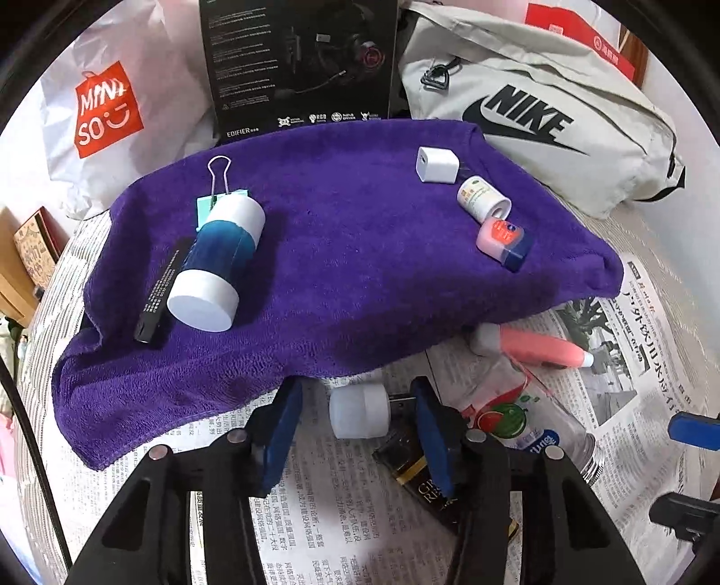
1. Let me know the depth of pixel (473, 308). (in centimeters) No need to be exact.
Around 11 cm
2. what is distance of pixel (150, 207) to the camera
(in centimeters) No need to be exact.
Around 17 cm
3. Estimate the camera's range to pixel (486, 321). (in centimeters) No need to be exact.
Around 13 cm
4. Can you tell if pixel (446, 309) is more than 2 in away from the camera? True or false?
True
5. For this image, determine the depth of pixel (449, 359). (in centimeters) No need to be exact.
Around 13 cm
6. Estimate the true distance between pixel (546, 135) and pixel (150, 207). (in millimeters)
Around 382 mm
